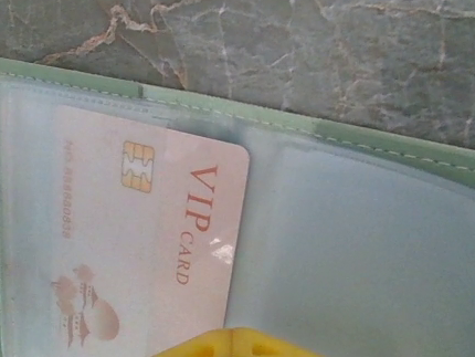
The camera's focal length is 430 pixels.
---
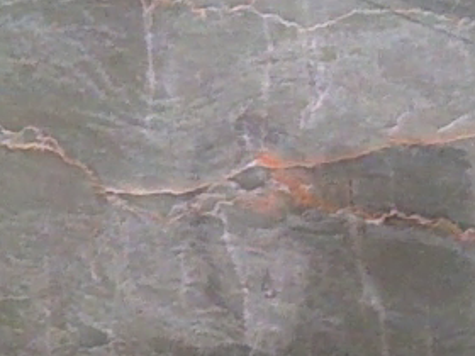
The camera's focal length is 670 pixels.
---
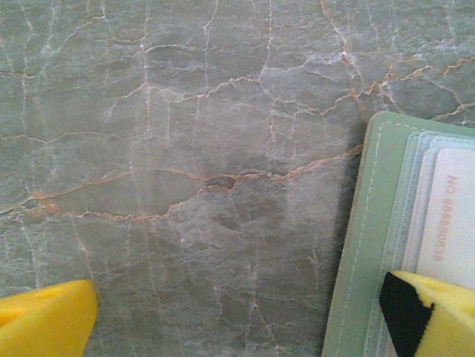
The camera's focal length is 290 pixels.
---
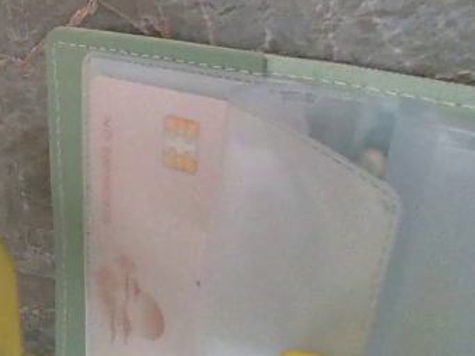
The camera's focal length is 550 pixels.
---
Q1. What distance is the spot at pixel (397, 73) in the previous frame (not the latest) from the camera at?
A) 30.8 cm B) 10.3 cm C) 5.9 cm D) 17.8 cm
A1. B) 10.3 cm

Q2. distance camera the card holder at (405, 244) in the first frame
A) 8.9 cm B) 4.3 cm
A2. A) 8.9 cm

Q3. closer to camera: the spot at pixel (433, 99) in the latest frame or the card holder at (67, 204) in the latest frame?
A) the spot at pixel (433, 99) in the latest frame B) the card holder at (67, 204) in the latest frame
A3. A) the spot at pixel (433, 99) in the latest frame

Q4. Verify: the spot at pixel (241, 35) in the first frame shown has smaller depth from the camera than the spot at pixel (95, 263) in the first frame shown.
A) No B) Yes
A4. B) Yes

